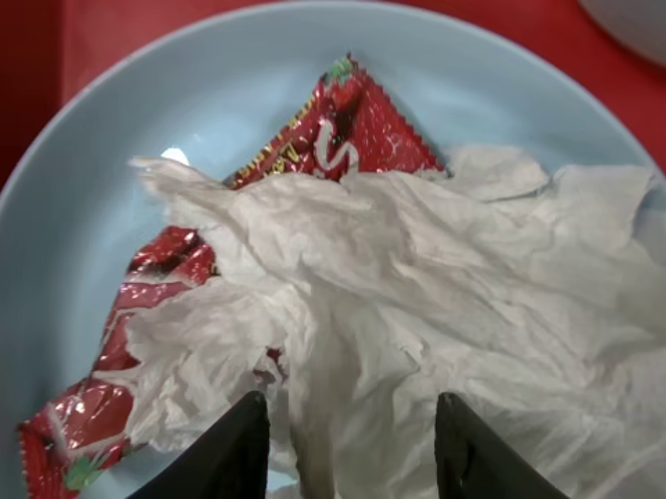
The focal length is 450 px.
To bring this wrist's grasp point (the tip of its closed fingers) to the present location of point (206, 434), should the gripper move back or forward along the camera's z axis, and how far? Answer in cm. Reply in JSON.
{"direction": "back", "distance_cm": 2.1}

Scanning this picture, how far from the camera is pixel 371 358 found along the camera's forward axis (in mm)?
91

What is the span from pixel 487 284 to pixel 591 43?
0.07m

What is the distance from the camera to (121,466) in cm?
13.5

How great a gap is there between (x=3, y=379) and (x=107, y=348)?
0.04 meters

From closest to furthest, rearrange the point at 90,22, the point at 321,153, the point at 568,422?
the point at 568,422
the point at 321,153
the point at 90,22

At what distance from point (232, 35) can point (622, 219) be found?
97 millimetres

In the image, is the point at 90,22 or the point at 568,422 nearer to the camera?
the point at 568,422

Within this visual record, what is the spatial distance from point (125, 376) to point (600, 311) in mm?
106

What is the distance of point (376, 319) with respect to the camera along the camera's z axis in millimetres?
91

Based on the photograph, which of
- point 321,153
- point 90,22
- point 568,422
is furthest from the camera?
point 90,22

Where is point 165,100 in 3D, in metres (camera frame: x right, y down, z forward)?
(-0.043, -0.038, 0.116)

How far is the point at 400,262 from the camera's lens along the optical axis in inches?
3.66

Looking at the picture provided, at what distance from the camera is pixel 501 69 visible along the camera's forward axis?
9.9 centimetres

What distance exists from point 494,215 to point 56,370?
12.9 cm

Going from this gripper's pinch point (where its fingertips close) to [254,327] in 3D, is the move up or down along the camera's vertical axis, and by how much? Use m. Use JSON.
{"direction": "up", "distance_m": 0.018}

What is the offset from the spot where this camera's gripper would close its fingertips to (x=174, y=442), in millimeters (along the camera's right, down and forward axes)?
(-38, 8, 4)

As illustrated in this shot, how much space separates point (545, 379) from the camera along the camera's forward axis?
0.09 m

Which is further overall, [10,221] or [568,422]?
[10,221]

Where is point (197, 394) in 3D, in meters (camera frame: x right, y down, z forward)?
(-0.028, 0.030, 0.095)

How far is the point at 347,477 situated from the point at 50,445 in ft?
0.27

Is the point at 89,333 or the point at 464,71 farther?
the point at 89,333

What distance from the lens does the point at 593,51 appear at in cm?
11.1

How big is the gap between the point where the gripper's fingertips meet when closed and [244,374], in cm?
2.3

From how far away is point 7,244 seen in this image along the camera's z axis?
120 mm

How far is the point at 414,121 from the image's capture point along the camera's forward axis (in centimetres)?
11.3

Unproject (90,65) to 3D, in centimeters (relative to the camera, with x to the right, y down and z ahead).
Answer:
(-7.0, -5.3, 13.2)
